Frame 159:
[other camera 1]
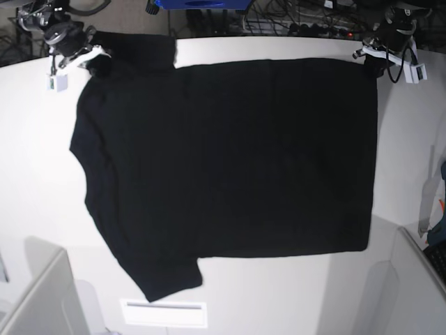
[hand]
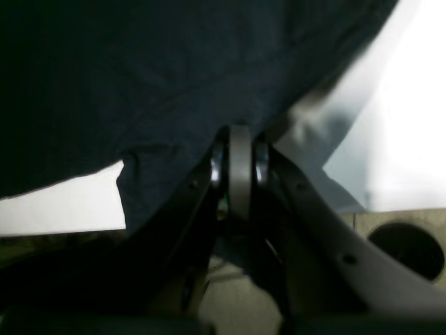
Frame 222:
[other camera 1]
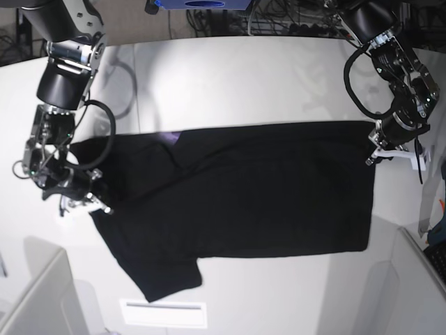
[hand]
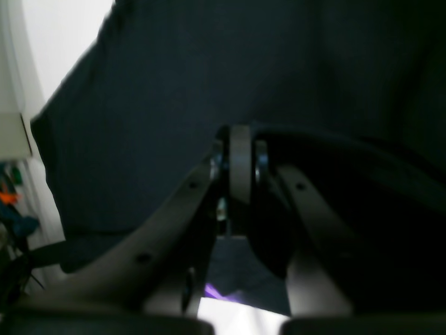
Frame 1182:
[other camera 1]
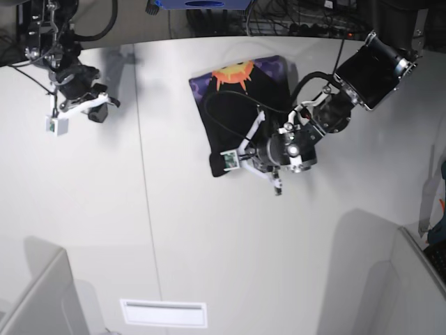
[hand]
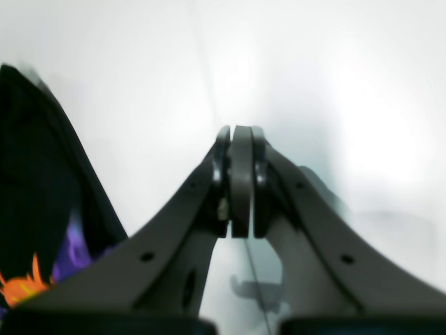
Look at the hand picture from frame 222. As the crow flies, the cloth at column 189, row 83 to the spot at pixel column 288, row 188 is 7.1 inches.
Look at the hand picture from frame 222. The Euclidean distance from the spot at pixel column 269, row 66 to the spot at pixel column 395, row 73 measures 3.1 inches.
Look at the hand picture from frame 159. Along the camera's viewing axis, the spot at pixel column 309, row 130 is 5.9 inches out.
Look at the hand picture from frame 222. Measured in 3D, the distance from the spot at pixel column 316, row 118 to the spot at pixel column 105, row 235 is 15.2 inches.
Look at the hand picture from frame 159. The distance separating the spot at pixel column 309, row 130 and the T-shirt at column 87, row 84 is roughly 6.9 inches.
